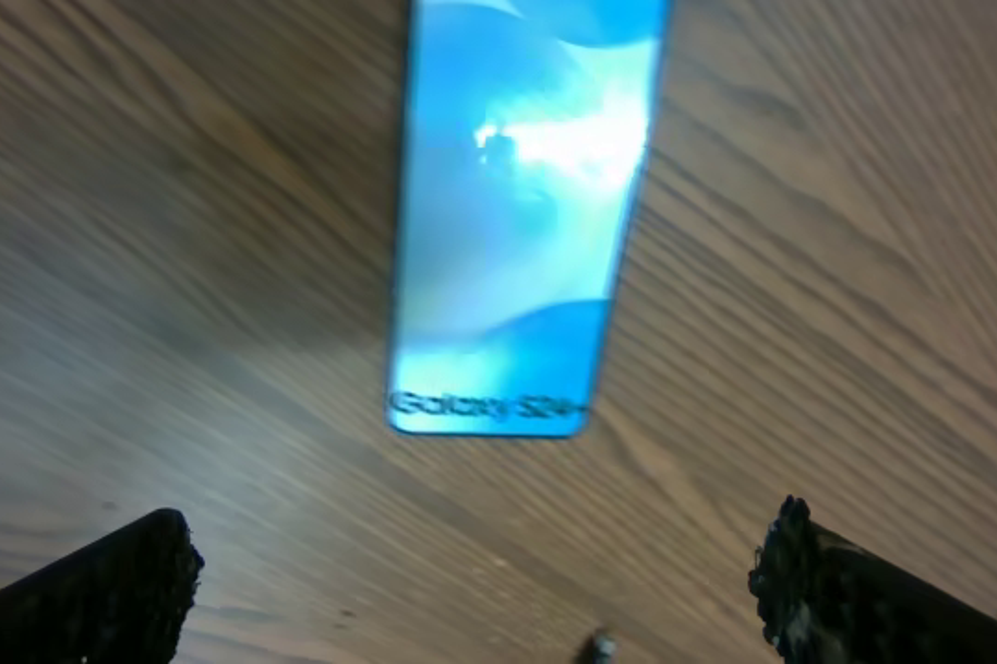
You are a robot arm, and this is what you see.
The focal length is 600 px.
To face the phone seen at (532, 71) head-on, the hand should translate 1.4 cm right and 6.4 cm up.
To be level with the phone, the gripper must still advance 12.0 cm.
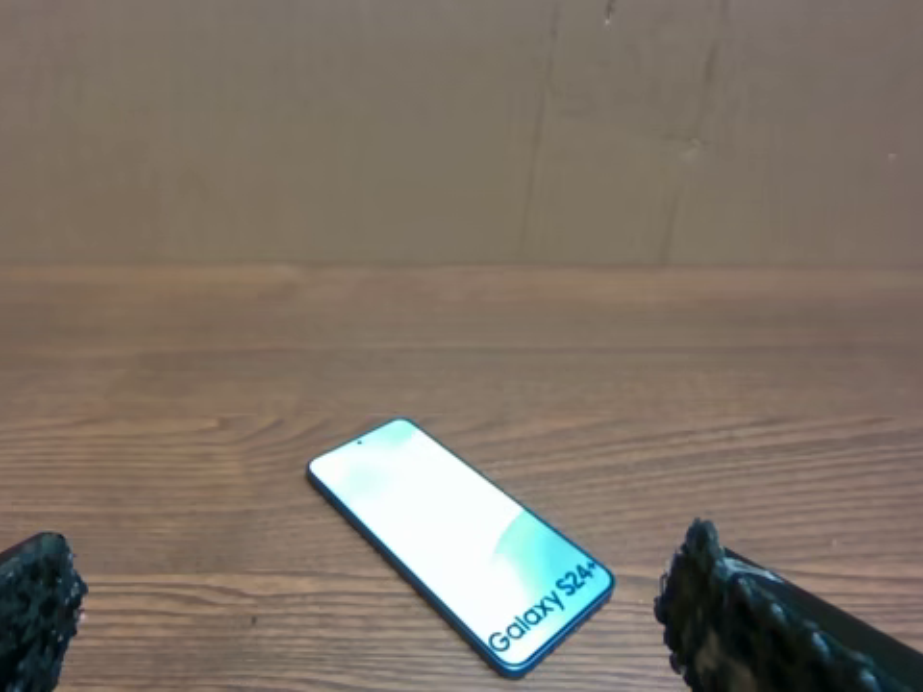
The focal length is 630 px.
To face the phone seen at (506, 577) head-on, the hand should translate 5.7 cm right and 14.9 cm down.
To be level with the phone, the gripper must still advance 14.0 cm.
